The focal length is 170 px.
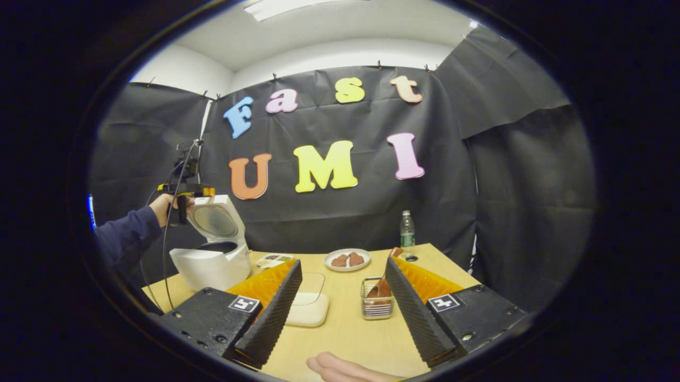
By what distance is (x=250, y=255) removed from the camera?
2.604ft

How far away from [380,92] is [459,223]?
1.047 m

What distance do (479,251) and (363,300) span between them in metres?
0.950

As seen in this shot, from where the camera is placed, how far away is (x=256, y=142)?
93.6cm

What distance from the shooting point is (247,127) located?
929 mm

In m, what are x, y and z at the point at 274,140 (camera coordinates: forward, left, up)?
(0.931, 0.393, 0.375)

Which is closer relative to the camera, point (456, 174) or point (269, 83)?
point (456, 174)

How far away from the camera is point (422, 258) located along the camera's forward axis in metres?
0.588

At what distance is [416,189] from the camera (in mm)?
859

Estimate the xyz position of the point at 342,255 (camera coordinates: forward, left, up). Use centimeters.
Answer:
(71.9, -1.4, -31.1)

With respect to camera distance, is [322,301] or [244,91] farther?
[244,91]

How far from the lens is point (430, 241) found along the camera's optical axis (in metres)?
0.868

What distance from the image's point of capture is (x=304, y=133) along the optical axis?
0.934 meters

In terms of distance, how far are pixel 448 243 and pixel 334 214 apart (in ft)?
2.402

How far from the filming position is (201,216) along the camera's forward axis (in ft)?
1.576

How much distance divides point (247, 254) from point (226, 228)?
0.146 meters

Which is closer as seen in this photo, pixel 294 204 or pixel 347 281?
pixel 347 281
